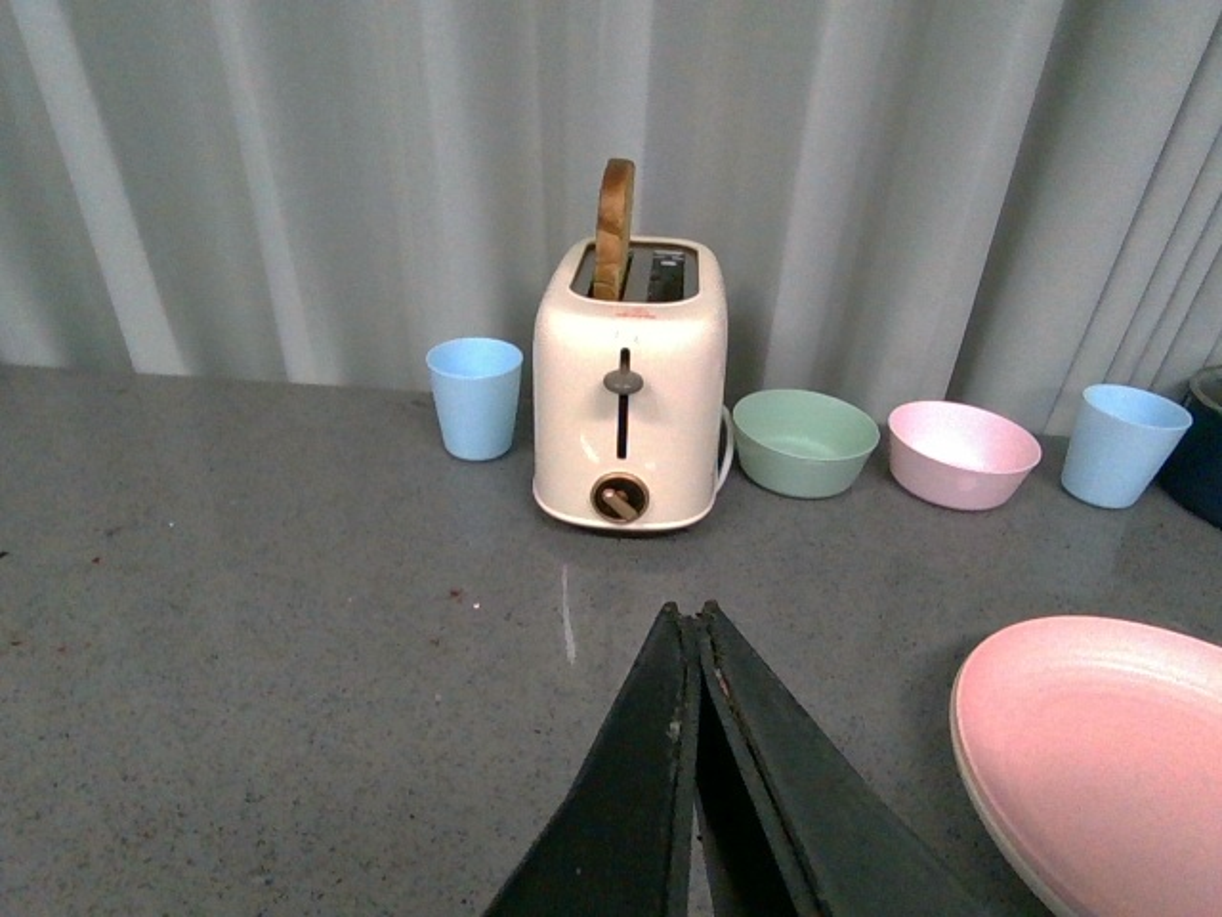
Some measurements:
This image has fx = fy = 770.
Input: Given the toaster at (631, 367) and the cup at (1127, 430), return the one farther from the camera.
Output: The cup, by depth.
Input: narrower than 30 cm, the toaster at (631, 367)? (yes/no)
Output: yes
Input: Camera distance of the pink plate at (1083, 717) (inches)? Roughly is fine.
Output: Around 16 in.
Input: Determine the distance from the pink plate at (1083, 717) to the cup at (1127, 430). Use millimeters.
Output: Around 272 mm.
